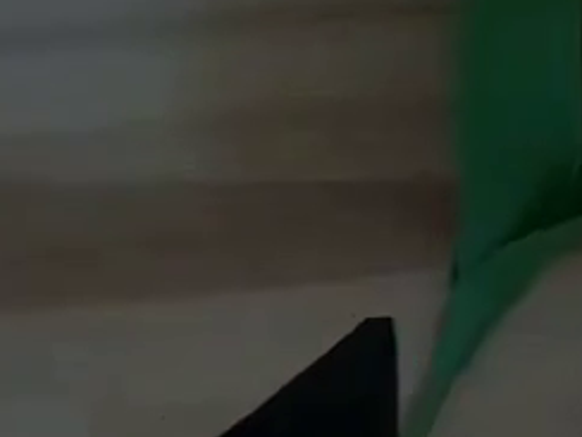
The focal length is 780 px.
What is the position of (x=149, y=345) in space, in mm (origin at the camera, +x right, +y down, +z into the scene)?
(-25, 23, 148)

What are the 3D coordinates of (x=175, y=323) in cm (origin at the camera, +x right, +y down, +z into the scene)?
(-2.0, 1.9, 14.5)

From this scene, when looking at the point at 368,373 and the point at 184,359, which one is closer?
the point at 368,373

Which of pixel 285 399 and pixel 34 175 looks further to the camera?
pixel 34 175

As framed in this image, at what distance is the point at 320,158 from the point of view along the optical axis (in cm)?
12.4

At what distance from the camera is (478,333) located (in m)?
0.129

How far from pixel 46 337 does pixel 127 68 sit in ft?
0.184

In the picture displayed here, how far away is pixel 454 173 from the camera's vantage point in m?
0.119

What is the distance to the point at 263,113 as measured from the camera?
0.123 m

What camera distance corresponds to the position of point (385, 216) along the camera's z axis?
12.6 cm

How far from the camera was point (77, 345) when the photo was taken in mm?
152

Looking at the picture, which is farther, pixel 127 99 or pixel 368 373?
pixel 127 99

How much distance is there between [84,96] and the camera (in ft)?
0.426

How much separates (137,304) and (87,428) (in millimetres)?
32

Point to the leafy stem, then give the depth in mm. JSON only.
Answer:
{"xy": [525, 70], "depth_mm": 103}

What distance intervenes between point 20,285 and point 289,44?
68 mm

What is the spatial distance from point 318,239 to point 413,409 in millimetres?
37

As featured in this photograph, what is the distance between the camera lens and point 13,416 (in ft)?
0.537
